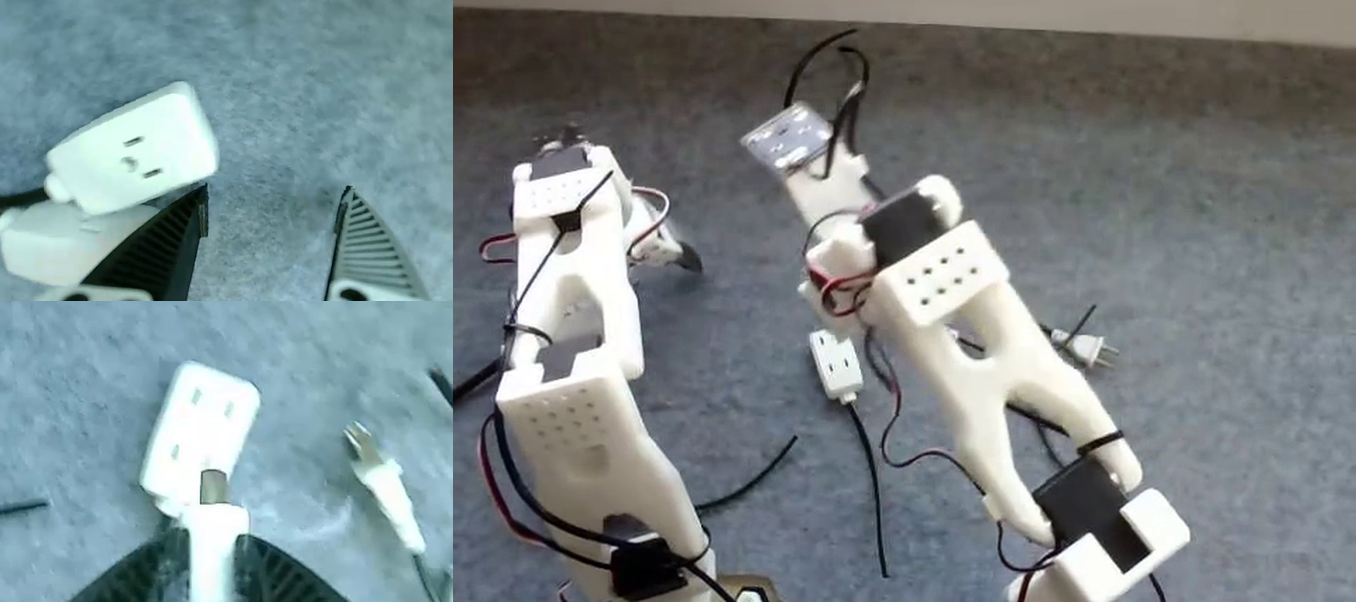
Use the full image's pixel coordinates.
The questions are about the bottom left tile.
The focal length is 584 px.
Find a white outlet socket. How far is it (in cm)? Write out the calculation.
Pixel: (203, 431)
Edges: (172, 500), (223, 372)
Apparent size = sqrt((223 - 172)^2 + (500 - 372)^2) = 138 px
Physical size ≈ 5.0 cm
Depth = focal length * physical size / apparent size = 584 * 5.0 / 138 = 21.2 cm
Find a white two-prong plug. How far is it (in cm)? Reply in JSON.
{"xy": [208, 580], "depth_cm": 12.5}
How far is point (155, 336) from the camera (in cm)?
21.9
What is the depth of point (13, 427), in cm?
22.5
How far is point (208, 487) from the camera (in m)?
0.140
